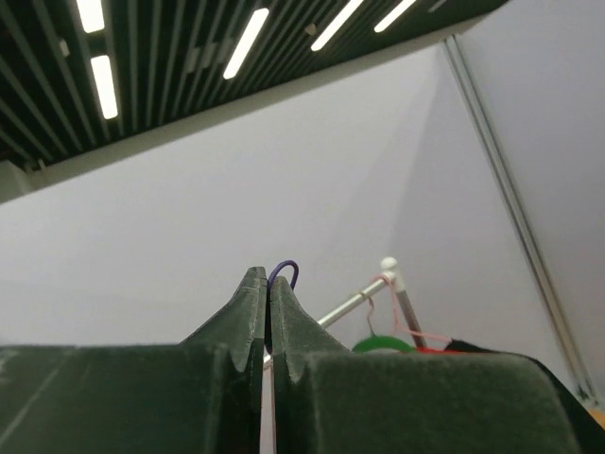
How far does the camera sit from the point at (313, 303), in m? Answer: about 0.839 meters
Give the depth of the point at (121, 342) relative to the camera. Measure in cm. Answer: about 70.7 centimeters
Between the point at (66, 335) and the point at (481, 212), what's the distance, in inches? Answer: about 36.4 inches
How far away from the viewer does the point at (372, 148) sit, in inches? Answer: about 35.7 inches
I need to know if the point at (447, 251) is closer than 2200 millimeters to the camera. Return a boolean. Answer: true
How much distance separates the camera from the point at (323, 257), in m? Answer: about 0.853 meters
